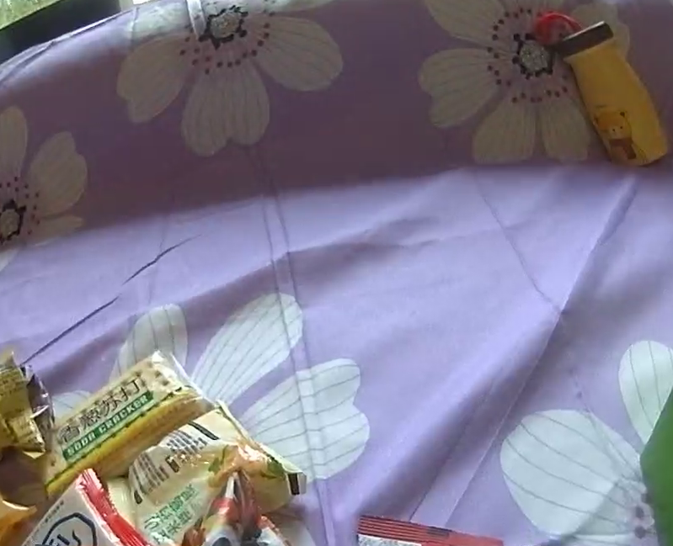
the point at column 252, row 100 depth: 49 centimeters
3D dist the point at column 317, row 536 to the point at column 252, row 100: 41 centimeters
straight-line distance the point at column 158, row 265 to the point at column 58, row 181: 22 centimeters
